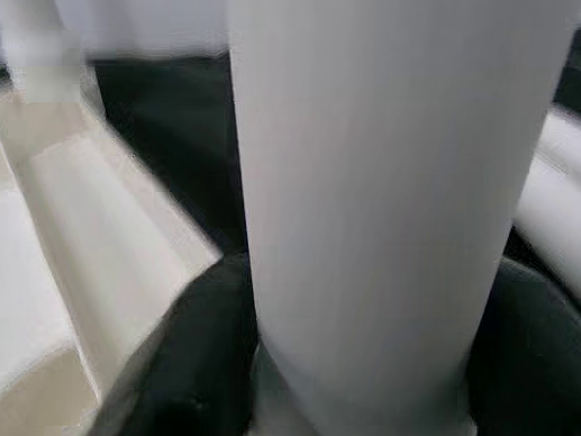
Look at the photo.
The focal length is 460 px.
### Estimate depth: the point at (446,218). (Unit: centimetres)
5.1

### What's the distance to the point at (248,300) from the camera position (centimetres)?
7.0

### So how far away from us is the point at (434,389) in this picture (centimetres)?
6.2

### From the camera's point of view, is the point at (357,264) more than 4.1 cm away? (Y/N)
Y

